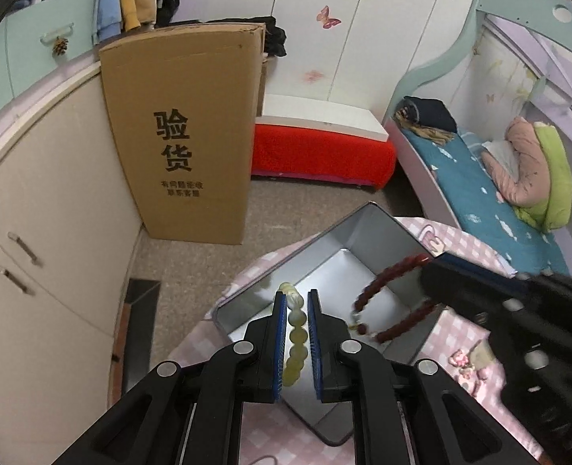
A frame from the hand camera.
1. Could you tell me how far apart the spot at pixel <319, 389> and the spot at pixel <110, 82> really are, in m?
around 0.78 m
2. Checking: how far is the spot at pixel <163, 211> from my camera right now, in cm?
around 88 cm
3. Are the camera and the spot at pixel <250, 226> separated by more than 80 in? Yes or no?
no
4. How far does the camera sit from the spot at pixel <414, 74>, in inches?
around 42 in
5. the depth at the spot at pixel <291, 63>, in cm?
around 107 cm
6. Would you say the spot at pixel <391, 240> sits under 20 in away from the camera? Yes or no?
yes
